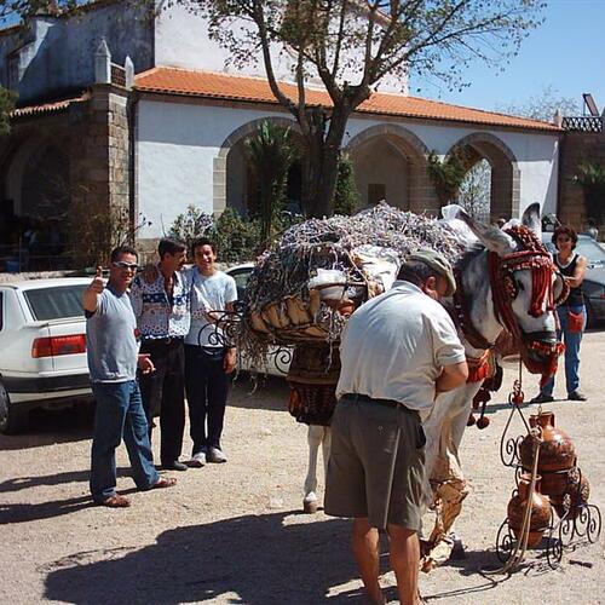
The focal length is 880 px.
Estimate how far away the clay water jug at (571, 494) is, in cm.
510.9
